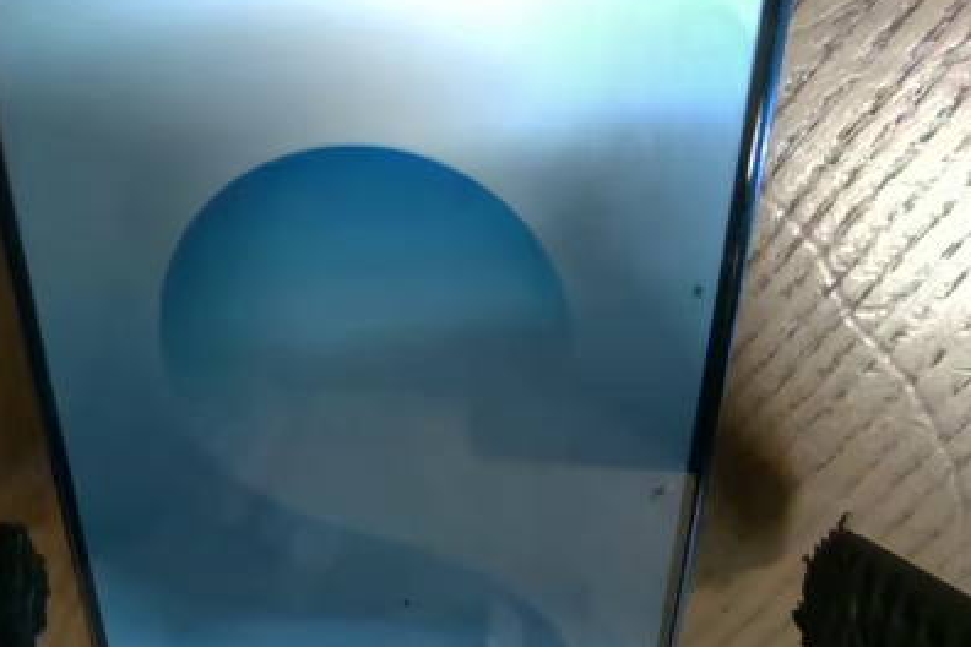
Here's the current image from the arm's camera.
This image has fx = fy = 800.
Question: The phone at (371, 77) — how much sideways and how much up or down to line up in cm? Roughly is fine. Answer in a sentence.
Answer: Move the gripper 0 centimeters to the left and 6 centimeters up.

